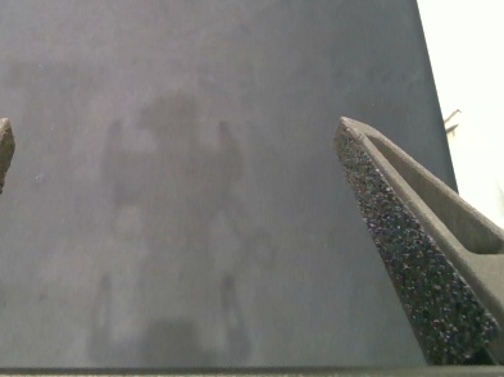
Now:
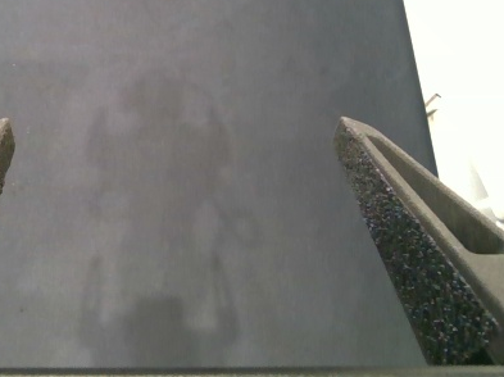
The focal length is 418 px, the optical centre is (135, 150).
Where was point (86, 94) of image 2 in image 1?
[108, 93]
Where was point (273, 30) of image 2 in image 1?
[290, 35]
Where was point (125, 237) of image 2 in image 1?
[142, 230]
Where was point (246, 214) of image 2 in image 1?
[262, 211]
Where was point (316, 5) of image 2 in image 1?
[331, 12]
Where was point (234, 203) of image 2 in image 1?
[249, 200]
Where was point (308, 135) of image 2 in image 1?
[323, 136]
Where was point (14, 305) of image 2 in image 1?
[35, 292]
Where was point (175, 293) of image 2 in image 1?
[190, 285]
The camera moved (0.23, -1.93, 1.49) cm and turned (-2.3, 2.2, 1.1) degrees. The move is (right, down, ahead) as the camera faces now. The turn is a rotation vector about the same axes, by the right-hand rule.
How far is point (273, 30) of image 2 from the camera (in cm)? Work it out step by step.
In image 1: (290, 35)
Lens distortion: small
Without the rotation = (290, 35) rotated by (2.3, -2.2, -1.1) degrees = (271, 16)
Parallax in y = 16 - 30 = -14 px
Pixels from centre = 16 - 150 = -134 px
Depth = (focal length · move down - pixels from centre · move ahead) / parallax = (418 · (-1.93) - (-134) · 1.49) / (-14) = (-806.74 - (-199.66)) / (-14) = -607.08 / (-14) = 43.4 cm
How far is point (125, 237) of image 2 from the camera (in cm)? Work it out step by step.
In image 1: (142, 230)
Lens distortion: small
Without the rotation = (142, 230) rotated by (2.3, -2.2, -1.1) degrees = (127, 213)
Parallax in y = 213 - 237 = -24 px
Pixels from centre = 213 - 150 = 63 px
Depth = (focal length · move down - pixels from centre · move ahead) / parallax = (418 · (-1.93) - 63 · 1.49) / (-24) = (-806.74 - 93.87) / (-24) = -900.61 / (-24) = 37.5 cm
